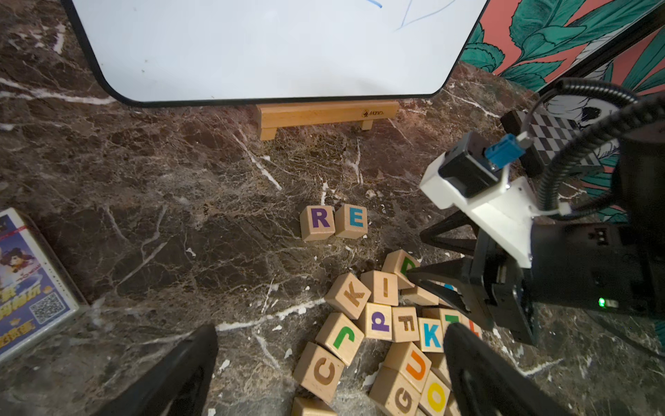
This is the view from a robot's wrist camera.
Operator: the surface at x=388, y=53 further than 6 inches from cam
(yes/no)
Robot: yes
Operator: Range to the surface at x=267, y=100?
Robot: 9.7 inches
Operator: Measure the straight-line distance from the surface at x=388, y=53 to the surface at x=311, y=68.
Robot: 4.0 inches
